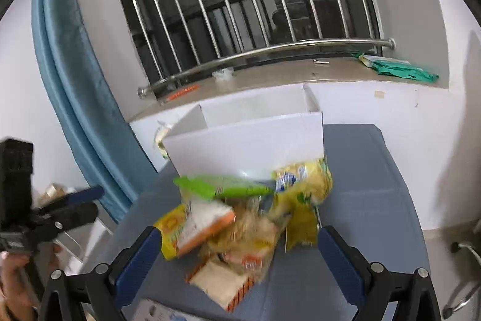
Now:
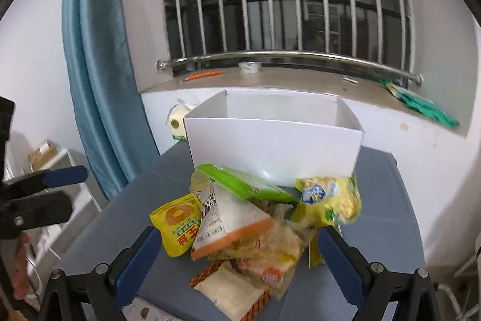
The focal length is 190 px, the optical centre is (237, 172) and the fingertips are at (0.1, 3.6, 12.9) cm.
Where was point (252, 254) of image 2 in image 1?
[229, 246]
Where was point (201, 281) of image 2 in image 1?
[194, 276]
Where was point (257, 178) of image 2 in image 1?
[234, 178]
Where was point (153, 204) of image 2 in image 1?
[152, 219]
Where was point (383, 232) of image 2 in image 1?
[369, 205]
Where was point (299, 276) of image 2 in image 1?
[278, 261]
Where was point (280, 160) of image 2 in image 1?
[254, 157]
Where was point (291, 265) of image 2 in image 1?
[268, 251]
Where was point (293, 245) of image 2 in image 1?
[269, 232]
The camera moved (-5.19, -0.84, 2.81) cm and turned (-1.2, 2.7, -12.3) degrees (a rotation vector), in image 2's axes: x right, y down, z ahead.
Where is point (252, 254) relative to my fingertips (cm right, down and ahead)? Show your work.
Match in image 1: (229, 246)
Lens distortion: small
With the camera's turn undone = (229, 246) rotated by (1.2, -2.7, 12.3) degrees = (205, 238)
Shift in x = 205 − 252 = -47 px
Pixels from centre = 205 − 237 = -32 px
Depth = (focal length × move right − pixels from centre × move ahead) / shift = (190 × (-5.19) − (-32) × 2.81) / (-47) = (-986.1 − (-89.92)) / (-47) = -896.18 / (-47) = 19.1 cm
Right of the camera ≈ 1.5 cm
Down from the camera ≈ 8.9 cm
Offset = (right, down, depth) − fingertips = (1.5, 8.9, 19.1) − (0.1, 3.6, 12.9) = (1.4, 5.3, 6.2) cm
Between the fingers? no
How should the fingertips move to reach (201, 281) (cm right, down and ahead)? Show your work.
Match in image 1: (194, 276)
Lens distortion: too large to triangulate
Depth by eye ≈ 18.4 cm
Right of the camera ≈ -4.0 cm
Down from the camera ≈ 12.1 cm
Offset = (right, down, depth) − fingertips = (-4.0, 12.1, 18.4) − (0.1, 3.6, 12.9) = (-4.1, 8.5, 5.5) cm
Between the fingers? no
